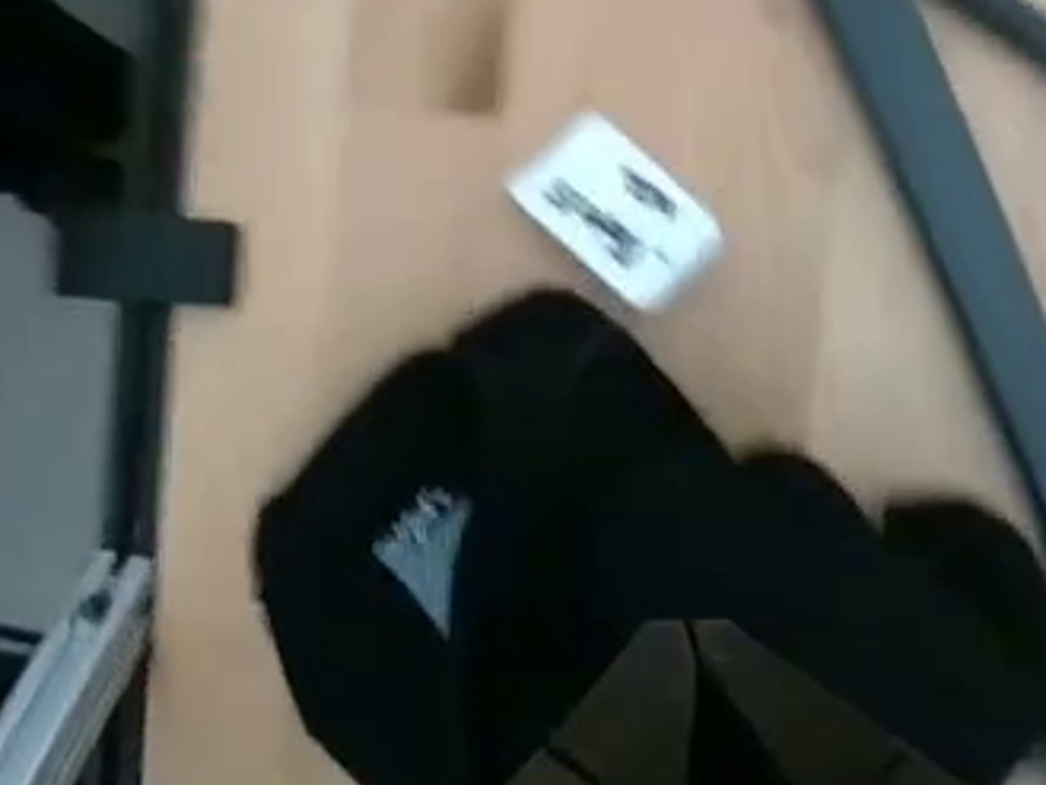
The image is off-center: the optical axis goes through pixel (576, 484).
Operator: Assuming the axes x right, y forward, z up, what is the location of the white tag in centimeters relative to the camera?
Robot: (1.1, 27.5, 7.4)
